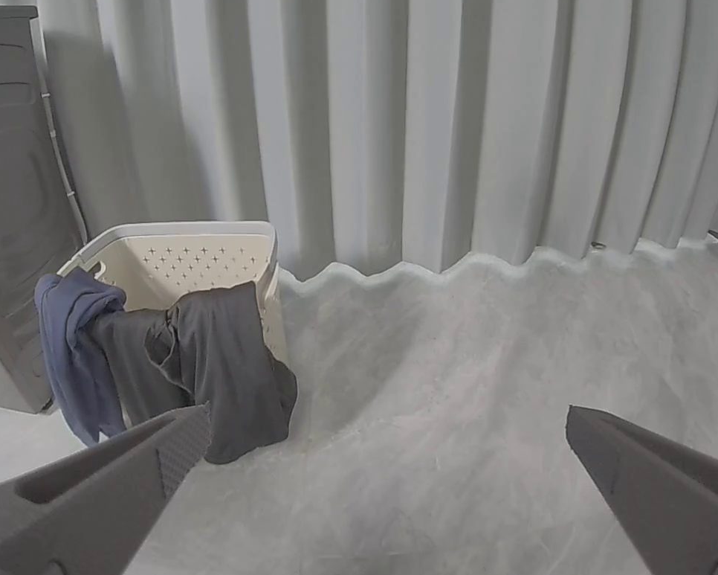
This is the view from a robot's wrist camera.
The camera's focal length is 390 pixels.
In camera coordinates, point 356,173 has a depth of 979 mm.
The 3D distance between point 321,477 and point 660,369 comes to 796 mm.
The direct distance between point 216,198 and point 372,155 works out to 441 mm.
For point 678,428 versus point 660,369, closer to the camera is point 678,428.
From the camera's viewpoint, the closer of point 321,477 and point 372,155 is point 321,477.
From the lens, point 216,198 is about 1008 mm away.
